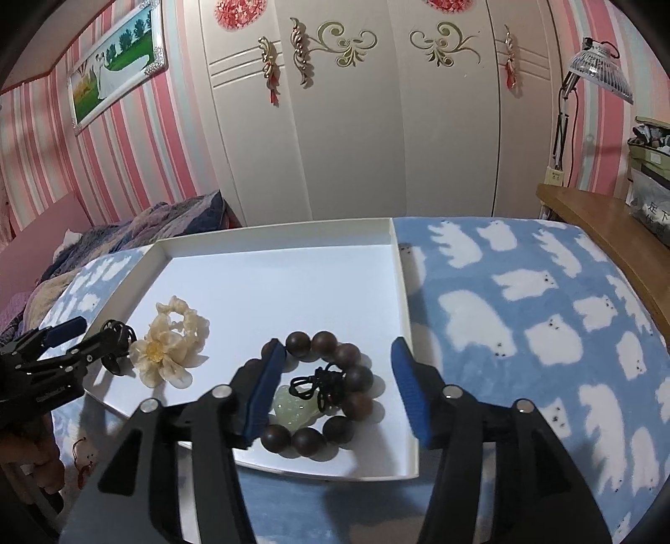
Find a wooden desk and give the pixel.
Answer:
(607,222)

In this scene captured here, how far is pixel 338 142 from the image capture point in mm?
853

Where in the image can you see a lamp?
(599, 67)

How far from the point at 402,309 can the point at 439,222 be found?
0.561 feet

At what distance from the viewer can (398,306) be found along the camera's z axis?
8.28 inches

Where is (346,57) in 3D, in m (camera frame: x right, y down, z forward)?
(0.038, -0.748, 0.656)

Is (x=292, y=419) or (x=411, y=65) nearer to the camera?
(x=292, y=419)

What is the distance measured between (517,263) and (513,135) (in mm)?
909

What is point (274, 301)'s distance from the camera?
236mm

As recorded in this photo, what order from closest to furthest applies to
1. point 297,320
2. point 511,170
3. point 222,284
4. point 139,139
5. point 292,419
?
point 292,419 < point 297,320 < point 222,284 < point 511,170 < point 139,139

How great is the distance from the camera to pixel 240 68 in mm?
682

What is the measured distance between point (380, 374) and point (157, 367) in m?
0.183

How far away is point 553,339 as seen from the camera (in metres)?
0.151

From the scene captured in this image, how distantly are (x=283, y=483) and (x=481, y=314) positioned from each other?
19.2 cm

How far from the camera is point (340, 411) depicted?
5.71 inches

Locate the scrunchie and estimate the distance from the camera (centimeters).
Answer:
(168,347), 17.4 centimeters

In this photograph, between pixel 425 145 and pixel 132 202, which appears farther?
pixel 132 202

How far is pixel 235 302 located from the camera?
0.786 ft

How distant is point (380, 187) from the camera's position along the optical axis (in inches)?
36.83

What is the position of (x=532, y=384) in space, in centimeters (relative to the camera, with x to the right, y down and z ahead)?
(13.9, 7.8, 13.0)

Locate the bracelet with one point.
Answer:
(331, 389)
